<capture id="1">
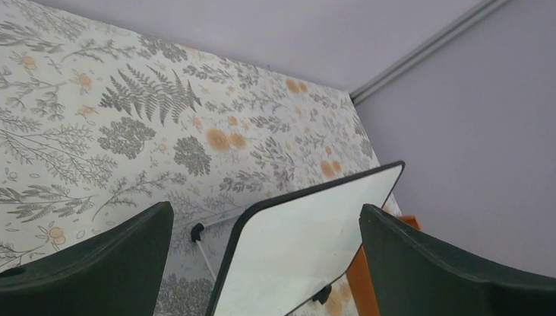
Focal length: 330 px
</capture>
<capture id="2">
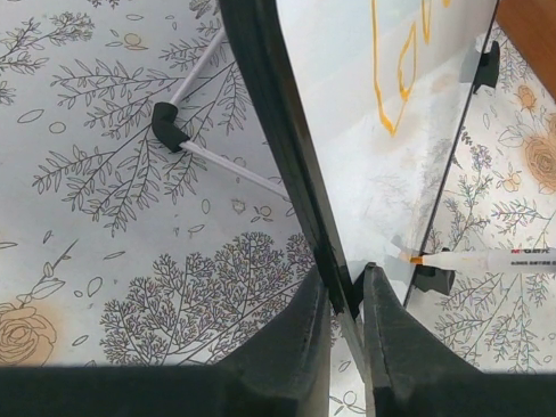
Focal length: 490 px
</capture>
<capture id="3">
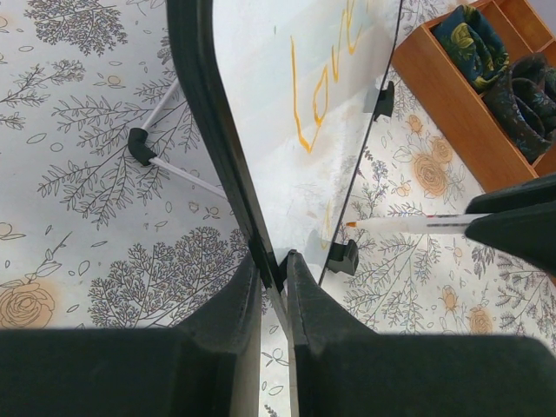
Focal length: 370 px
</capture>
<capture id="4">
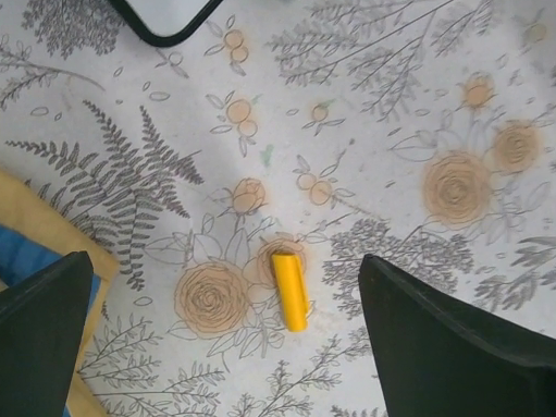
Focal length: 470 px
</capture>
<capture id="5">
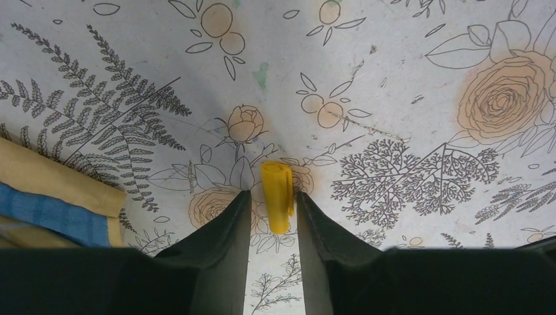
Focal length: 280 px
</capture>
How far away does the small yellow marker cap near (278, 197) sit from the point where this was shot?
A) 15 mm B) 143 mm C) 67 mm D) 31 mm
B
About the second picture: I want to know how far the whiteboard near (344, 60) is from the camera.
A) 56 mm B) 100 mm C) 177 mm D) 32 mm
B
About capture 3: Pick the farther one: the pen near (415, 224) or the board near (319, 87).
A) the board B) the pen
B
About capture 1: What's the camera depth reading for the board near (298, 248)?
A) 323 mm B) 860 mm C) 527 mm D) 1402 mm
A
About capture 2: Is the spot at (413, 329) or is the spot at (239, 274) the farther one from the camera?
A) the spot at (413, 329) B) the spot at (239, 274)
B
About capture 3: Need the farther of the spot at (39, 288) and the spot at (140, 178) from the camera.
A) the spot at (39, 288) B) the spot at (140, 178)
B
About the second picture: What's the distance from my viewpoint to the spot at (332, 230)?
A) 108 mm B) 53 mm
A
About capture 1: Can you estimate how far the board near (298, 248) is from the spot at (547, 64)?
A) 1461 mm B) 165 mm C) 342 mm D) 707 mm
D
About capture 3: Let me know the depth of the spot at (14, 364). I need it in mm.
32 mm
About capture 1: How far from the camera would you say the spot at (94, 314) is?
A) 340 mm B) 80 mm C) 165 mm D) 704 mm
B
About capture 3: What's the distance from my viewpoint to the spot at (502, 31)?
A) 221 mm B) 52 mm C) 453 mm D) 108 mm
C
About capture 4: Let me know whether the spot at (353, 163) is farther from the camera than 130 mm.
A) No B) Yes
B
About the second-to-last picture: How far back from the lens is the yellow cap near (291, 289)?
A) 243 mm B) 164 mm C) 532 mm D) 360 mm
A
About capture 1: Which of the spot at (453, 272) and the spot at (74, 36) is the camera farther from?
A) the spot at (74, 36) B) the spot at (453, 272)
A
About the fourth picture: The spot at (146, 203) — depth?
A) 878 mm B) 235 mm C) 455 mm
B
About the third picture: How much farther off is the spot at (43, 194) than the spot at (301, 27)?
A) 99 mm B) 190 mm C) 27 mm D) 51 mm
A
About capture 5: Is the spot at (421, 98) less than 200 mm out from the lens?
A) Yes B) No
A
